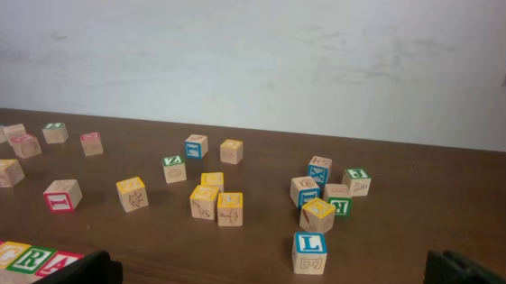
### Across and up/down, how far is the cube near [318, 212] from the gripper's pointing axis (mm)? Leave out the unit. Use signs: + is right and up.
72, -128

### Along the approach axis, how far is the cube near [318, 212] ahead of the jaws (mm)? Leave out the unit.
220

